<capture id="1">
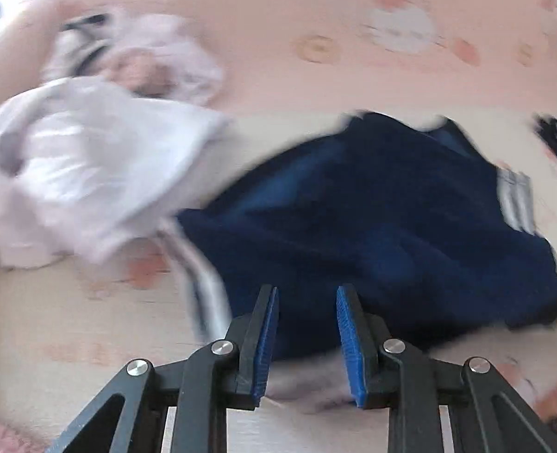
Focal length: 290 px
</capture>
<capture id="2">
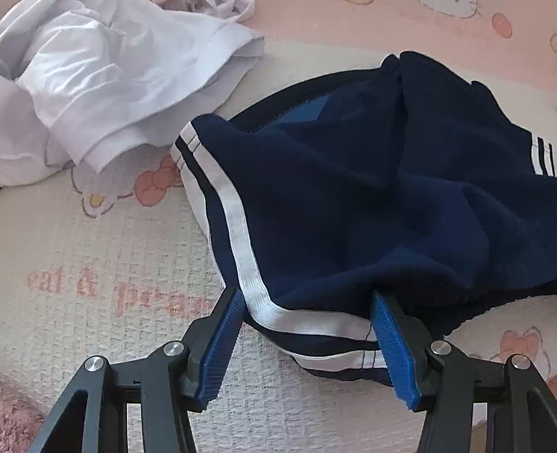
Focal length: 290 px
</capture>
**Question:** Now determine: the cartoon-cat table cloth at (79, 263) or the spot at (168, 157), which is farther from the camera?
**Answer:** The spot at (168, 157).

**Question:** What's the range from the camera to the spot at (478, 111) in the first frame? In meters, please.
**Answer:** Around 0.350 meters.

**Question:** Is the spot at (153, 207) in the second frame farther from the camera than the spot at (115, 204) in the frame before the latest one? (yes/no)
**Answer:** No.

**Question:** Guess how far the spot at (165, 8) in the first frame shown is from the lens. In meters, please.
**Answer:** Around 0.374 meters.

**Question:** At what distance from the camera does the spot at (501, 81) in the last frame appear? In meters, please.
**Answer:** Around 0.292 meters.

